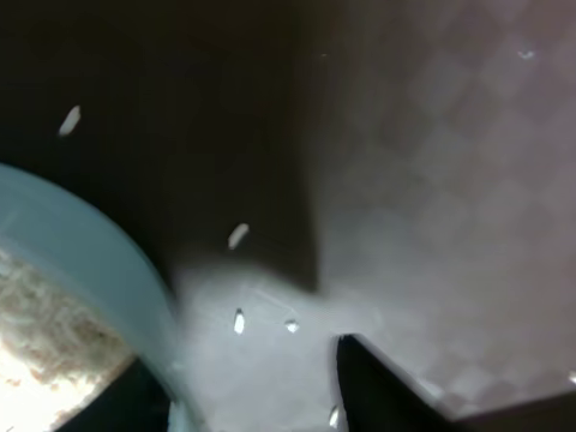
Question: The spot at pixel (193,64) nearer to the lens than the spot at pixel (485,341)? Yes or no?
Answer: Yes

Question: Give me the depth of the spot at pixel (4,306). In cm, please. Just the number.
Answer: 8.1

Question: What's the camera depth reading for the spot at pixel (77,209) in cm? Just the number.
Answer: 8.6

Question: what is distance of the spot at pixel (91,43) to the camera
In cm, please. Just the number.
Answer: 7.7

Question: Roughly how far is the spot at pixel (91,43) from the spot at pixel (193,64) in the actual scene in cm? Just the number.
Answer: 2.1

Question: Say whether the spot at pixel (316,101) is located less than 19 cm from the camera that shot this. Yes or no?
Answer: Yes

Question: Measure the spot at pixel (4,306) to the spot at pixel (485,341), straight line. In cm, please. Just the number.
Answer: 13.1

